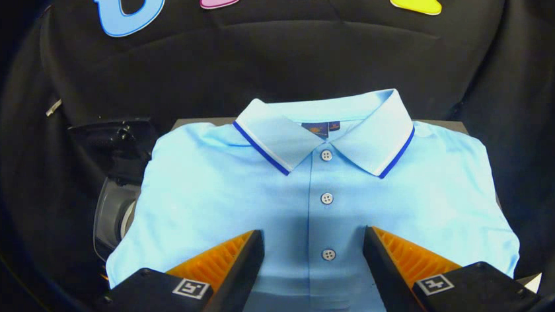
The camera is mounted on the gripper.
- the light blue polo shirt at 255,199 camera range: 18.1 centimeters
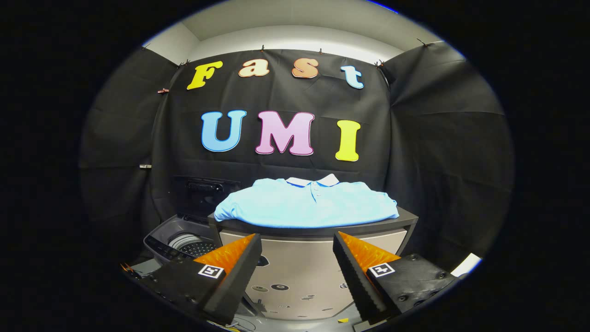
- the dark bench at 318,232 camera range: 23.8 centimeters
